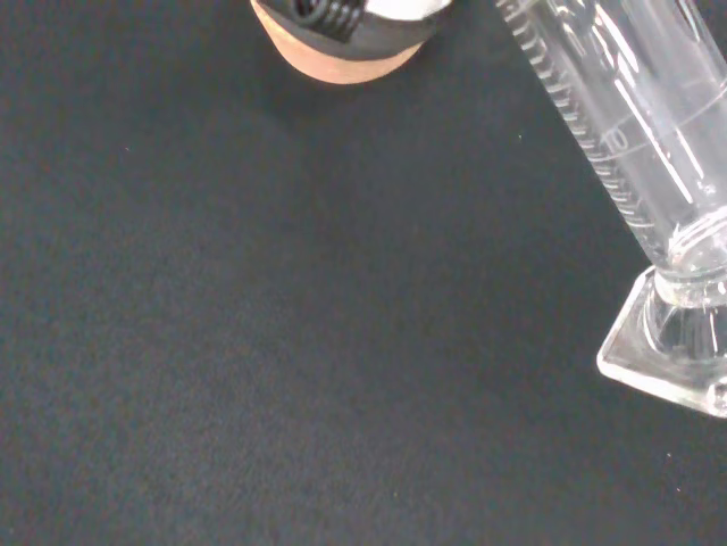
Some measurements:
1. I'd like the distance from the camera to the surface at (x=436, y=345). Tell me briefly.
It's about 11.2 inches away.
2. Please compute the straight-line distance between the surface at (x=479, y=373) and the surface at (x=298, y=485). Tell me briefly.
Somewhere around 3.4 inches.
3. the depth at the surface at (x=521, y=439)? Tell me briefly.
About 10.7 inches.
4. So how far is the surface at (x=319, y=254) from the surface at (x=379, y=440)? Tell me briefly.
I'd say 3.2 inches.
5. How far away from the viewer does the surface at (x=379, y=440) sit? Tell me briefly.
Its depth is about 11.1 inches.
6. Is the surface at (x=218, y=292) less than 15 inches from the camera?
yes
